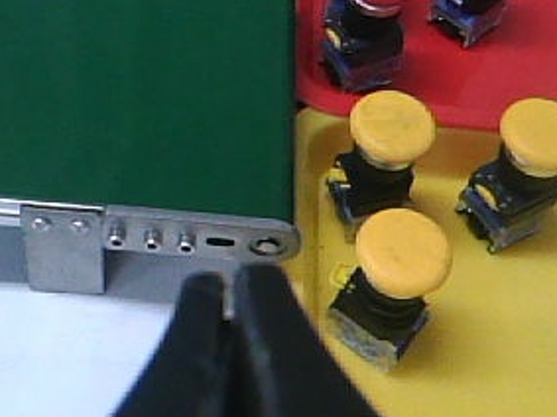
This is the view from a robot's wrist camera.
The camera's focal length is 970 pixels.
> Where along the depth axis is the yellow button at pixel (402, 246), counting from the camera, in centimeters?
38.2cm, roughly.
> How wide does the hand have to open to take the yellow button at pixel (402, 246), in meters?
Looks like 0.036m.
